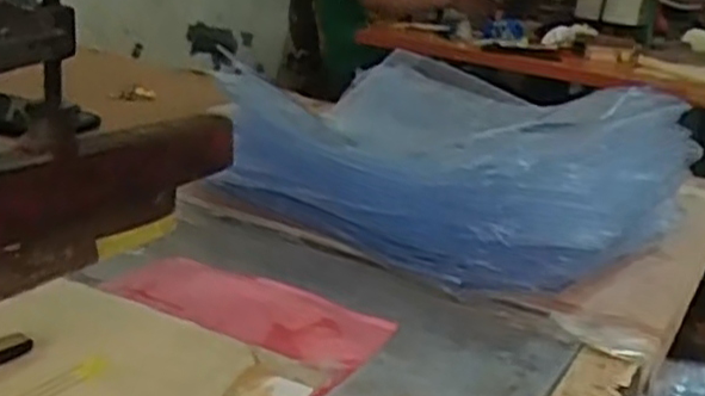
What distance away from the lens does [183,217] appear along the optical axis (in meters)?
0.69

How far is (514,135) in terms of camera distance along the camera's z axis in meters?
0.55

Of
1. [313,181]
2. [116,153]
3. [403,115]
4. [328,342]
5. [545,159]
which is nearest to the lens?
[116,153]

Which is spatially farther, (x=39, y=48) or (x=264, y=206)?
(x=264, y=206)

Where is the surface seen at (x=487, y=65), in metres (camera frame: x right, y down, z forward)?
(0.398, -0.393, 2.532)

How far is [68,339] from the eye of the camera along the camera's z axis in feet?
1.52

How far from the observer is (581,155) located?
1.823 feet

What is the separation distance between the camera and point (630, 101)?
2.205 feet

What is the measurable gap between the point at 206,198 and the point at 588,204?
0.31m

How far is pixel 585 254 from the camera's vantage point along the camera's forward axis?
563 mm

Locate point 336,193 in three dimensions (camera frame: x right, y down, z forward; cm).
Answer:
(-1.1, -0.3, 62.1)

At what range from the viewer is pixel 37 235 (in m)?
0.37

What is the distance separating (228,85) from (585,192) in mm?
297

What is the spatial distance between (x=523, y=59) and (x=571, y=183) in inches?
76.87

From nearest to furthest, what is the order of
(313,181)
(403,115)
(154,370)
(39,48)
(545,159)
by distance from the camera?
1. (39,48)
2. (154,370)
3. (545,159)
4. (313,181)
5. (403,115)

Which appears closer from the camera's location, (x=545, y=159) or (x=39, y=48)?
(x=39, y=48)

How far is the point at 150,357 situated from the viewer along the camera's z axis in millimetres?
454

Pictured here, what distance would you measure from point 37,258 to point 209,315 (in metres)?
0.15

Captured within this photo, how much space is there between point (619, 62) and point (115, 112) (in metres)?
1.93

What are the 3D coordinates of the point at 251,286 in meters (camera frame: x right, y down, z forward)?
(-0.065, 0.057, 0.547)

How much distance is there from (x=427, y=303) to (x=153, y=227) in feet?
0.66

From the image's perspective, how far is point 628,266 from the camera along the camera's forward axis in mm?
662

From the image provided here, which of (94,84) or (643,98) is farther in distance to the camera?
(94,84)
